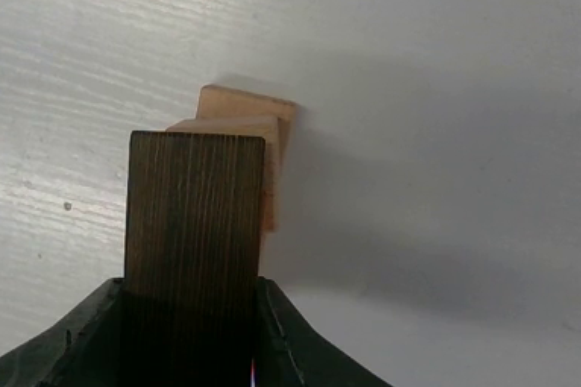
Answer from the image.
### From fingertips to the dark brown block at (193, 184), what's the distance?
32 millimeters

